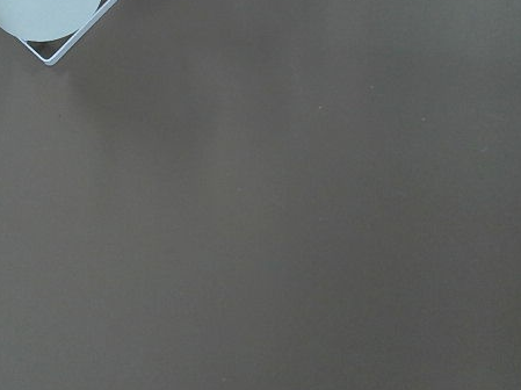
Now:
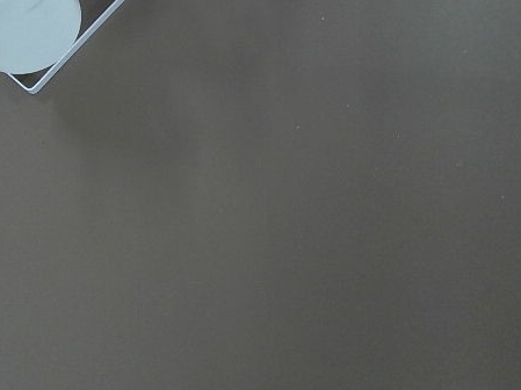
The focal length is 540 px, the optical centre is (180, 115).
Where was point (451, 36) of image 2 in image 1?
[480, 18]
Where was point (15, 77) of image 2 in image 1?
[33, 46]
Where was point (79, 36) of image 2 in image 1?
[100, 6]
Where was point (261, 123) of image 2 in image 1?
[283, 102]
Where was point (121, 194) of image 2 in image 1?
[138, 170]
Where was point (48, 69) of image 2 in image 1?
[66, 39]
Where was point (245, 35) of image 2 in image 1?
[269, 11]
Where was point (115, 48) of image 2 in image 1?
[135, 20]
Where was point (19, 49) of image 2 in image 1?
[40, 14]
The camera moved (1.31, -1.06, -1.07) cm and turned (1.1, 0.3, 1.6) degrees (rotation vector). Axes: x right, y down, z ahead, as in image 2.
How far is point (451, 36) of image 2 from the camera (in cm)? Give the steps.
In image 1: (480, 18)
Lens distortion: small
Without the rotation = (480, 18) rotated by (-1.1, -0.3, -1.6) degrees = (473, 21)
Shift in x = 473 - 451 = 22 px
Pixels from centre = 473 - 180 = 293 px
Depth = (focal length * move right - pixels from centre * move ahead) / shift = (540 * 1.31 - 293 * (-1.07)) / 22 = (707.4 - (-313.51)) / 22 = 1020.91 / 22 = 46.4 cm
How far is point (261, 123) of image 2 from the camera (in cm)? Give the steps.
In image 1: (283, 102)
Lens distortion: small
Without the rotation = (283, 102) rotated by (-1.1, -0.3, -1.6) degrees = (280, 110)
Shift in x = 280 - 261 = 19 px
Pixels from centre = 280 - 180 = 100 px
Depth = (focal length * move right - pixels from centre * move ahead) / shift = (540 * 1.31 - 100 * (-1.07)) / 19 = (707.4 - (-107)) / 19 = 814.4 / 19 = 42.9 cm
